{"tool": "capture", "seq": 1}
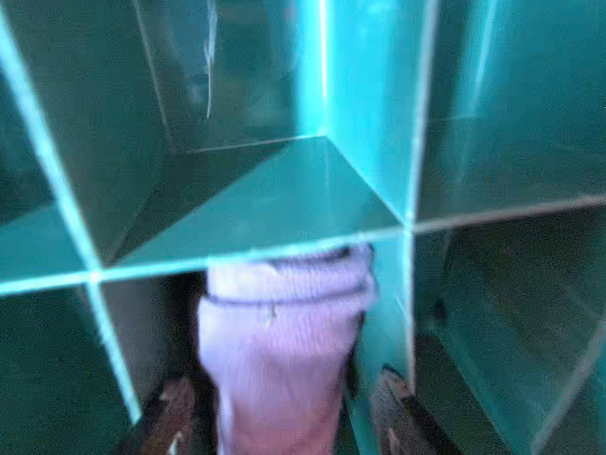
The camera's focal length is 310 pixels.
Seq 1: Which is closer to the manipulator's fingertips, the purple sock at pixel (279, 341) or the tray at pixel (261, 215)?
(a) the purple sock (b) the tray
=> (a) the purple sock
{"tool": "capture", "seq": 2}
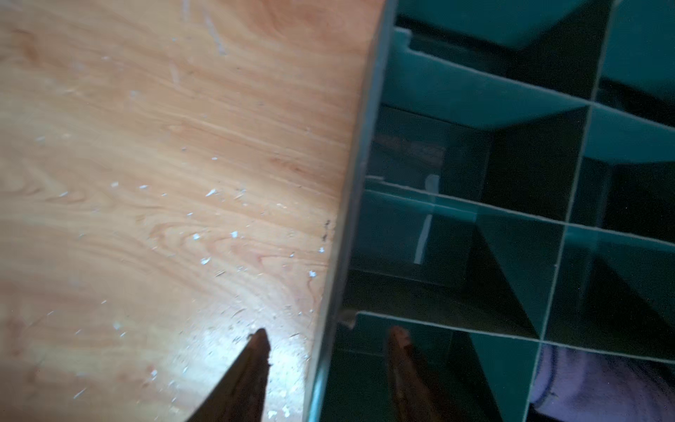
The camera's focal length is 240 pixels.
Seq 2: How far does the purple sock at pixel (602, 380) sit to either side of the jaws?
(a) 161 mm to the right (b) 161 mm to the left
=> (a) 161 mm to the right
